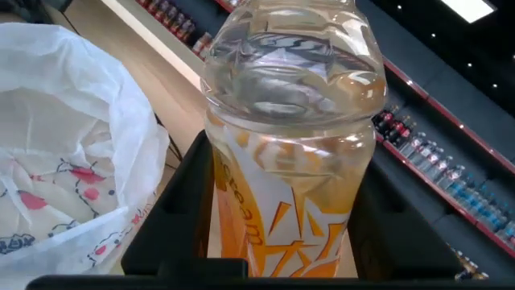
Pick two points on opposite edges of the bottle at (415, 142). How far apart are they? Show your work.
Physical size: about 18.0 cm
Opposite edges: (401, 153), (425, 135)
Size in pixels = sqrt((425 - 401)^2 + (153 - 135)^2) = 30 px
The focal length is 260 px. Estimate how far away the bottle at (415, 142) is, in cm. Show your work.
Distance = focal length * physical size / size in pixels = 260 * 18.0 / 30 = 156.0 cm
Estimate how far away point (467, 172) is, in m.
1.710
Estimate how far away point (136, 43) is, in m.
0.568
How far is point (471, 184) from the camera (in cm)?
165.2
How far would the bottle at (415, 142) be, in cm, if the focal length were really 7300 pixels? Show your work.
Distance = focal length * physical size / size in pixels = 7300 * 18.0 / 30 = 4380.0 cm
